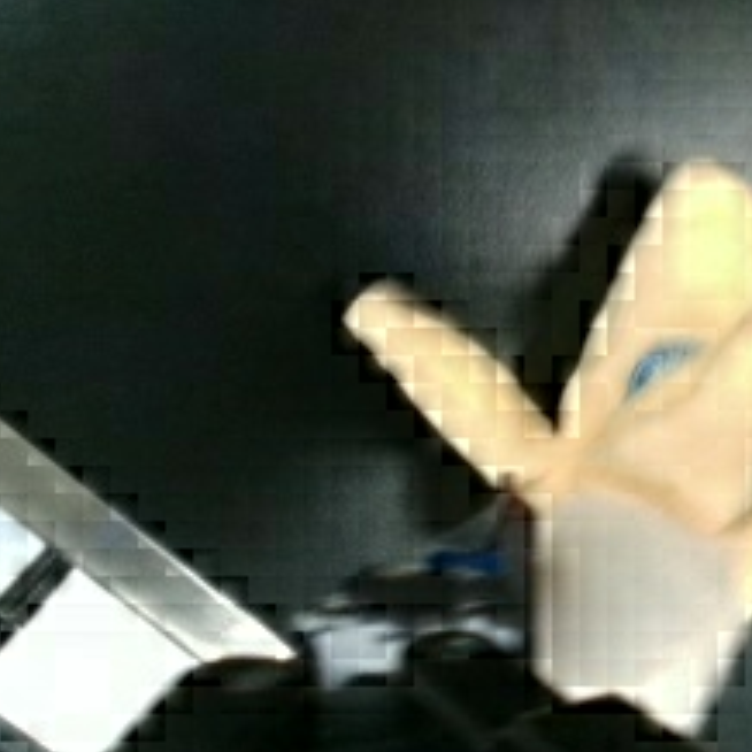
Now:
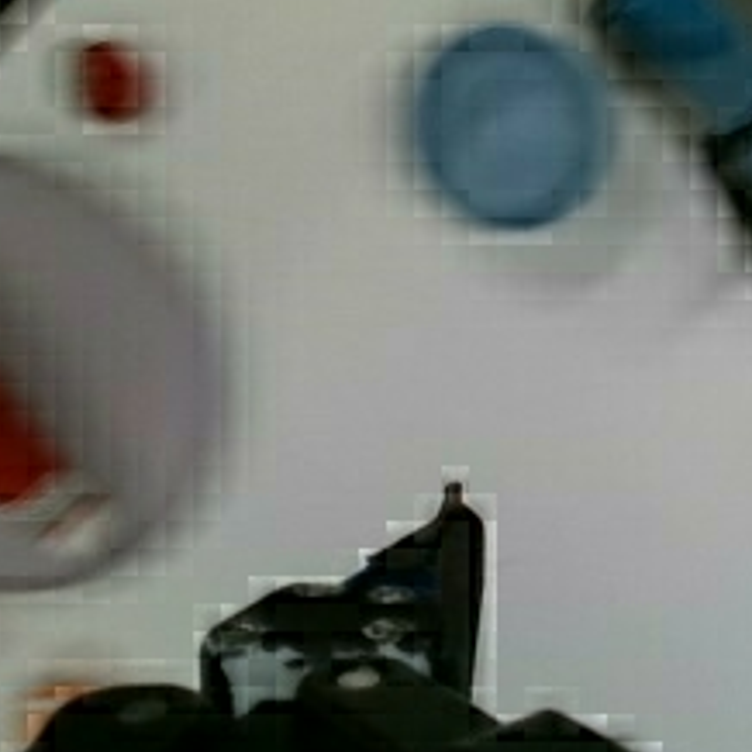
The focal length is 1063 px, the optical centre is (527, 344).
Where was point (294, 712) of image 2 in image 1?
on the gripper
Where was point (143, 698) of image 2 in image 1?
on the gripper
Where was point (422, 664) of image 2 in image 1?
on the gripper
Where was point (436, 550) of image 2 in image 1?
on the gripper
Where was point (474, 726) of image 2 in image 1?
on the gripper
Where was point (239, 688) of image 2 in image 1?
on the gripper
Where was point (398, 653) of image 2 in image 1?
on the gripper
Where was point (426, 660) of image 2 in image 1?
on the gripper
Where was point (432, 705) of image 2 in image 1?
on the gripper
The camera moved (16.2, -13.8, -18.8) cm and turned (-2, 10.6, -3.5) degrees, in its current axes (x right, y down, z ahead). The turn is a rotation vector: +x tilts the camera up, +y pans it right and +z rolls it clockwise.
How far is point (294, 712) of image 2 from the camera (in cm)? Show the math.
Match in image 1: it moves with the camera, so can't triangulate
Depth ≈ 10.5 cm
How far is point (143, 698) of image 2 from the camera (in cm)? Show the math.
Match in image 1: it moves with the camera, so can't triangulate
Depth ≈ 9.7 cm
